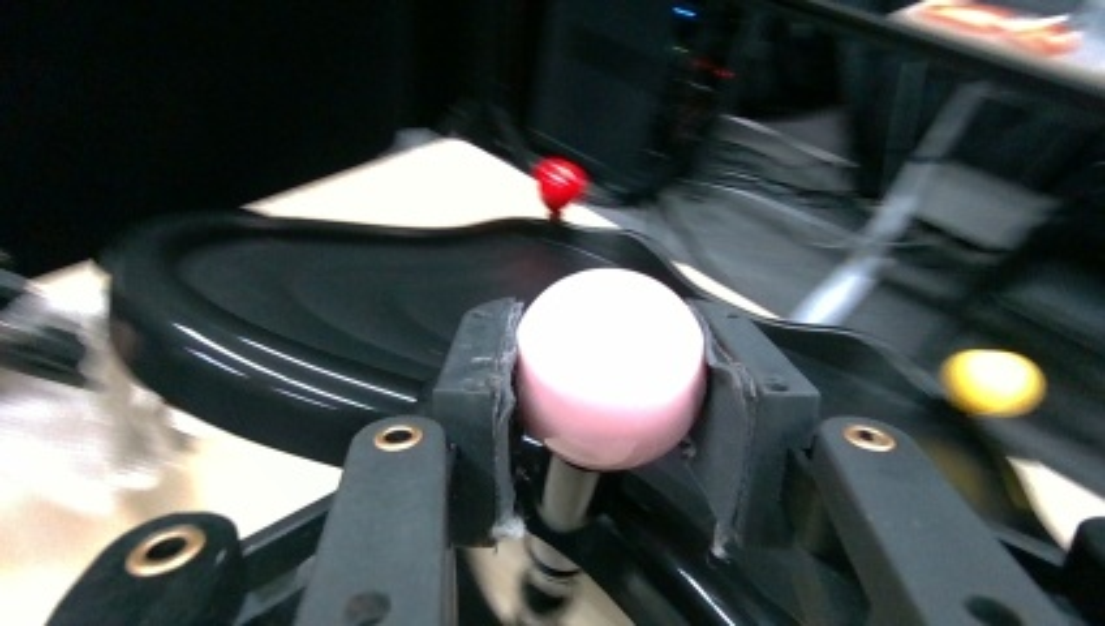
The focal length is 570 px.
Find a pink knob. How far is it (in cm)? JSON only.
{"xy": [613, 366], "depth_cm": 8.2}
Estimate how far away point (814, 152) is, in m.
2.064
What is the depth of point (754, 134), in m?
2.151
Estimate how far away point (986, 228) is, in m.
1.391
